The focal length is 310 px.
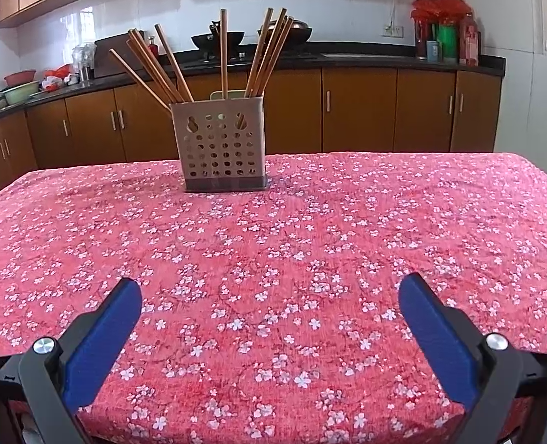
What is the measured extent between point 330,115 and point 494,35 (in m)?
1.280

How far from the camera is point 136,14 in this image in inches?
66.28

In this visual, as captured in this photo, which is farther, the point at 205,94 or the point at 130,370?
the point at 205,94

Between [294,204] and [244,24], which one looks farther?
[244,24]

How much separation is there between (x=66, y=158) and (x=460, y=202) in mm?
2078

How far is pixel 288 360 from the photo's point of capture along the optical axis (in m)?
0.220

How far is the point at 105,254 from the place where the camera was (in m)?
0.335

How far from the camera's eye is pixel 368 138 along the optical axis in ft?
5.286

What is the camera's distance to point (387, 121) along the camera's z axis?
1.551 meters

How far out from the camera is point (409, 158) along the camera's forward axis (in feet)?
1.864

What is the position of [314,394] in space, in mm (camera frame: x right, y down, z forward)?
(29, 122, 193)

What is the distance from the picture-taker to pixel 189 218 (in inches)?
15.72

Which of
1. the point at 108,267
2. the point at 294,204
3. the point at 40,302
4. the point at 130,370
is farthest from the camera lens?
the point at 294,204

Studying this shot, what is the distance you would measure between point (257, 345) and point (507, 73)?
80.00 inches

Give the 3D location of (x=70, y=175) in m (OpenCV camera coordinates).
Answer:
(-0.435, -0.089, 0.557)

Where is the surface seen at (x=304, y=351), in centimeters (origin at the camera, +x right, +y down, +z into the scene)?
(2.4, 10.1, 22.7)

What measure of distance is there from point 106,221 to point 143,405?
0.954 feet

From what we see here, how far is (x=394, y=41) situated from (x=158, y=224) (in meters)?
2.126

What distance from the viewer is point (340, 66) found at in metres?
1.405

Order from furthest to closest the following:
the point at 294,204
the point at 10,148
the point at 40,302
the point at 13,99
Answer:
the point at 13,99
the point at 10,148
the point at 294,204
the point at 40,302

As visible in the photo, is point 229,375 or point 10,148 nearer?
point 229,375

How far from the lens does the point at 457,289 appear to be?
0.261 m

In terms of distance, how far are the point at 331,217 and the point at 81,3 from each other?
8.370ft
